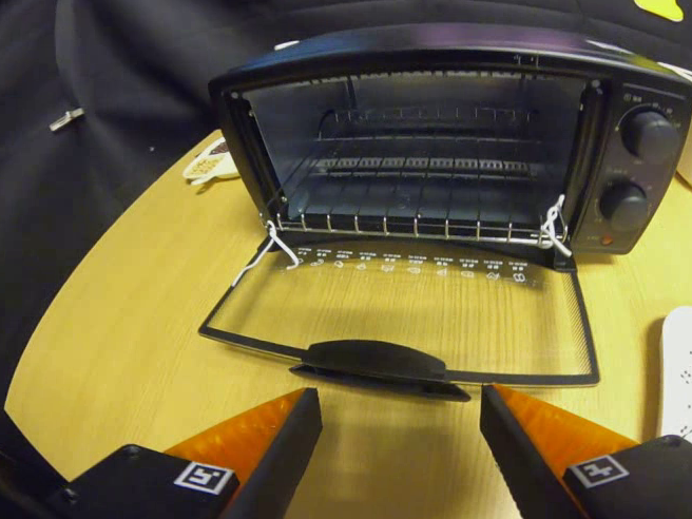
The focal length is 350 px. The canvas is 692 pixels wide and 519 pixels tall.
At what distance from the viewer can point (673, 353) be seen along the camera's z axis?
15.5cm

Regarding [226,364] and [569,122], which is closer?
[569,122]

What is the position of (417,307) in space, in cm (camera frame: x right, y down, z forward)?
(5.1, 4.0, 24.5)

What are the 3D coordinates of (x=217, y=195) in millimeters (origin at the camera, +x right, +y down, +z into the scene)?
(-175, -96, 437)

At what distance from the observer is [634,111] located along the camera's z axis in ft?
0.439

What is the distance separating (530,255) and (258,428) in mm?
235

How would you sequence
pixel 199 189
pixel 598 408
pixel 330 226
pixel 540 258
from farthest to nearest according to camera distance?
pixel 199 189 → pixel 330 226 → pixel 540 258 → pixel 598 408

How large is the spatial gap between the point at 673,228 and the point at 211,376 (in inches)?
18.20

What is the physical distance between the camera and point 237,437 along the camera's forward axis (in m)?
0.104

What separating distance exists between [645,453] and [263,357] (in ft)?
0.790

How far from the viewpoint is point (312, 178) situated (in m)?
0.341

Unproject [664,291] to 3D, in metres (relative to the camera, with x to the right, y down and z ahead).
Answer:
(0.260, 0.033, 0.195)

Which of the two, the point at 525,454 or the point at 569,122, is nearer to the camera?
the point at 525,454

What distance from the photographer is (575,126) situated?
0.171 meters

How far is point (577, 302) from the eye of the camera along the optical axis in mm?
214

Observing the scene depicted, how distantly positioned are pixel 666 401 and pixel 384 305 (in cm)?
22.6

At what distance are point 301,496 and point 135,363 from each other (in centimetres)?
20.2

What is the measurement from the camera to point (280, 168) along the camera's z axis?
0.295m

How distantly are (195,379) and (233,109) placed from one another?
23.7cm

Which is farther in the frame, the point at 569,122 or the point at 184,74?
the point at 184,74

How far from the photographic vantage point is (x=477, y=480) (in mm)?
148

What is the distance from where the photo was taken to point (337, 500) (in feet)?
0.517

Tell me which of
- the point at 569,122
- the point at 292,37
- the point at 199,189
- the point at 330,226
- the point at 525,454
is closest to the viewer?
the point at 525,454
